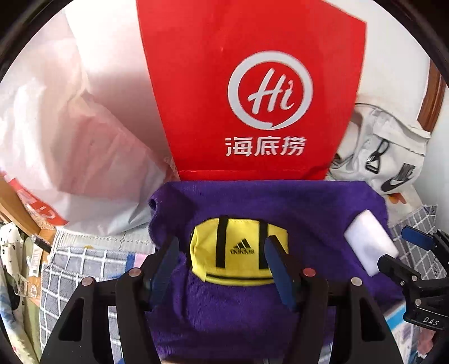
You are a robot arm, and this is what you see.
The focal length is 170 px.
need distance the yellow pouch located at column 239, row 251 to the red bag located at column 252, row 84 17.2 cm
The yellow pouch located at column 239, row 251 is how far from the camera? 18.3 cm
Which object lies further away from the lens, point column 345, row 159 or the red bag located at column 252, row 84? point column 345, row 159
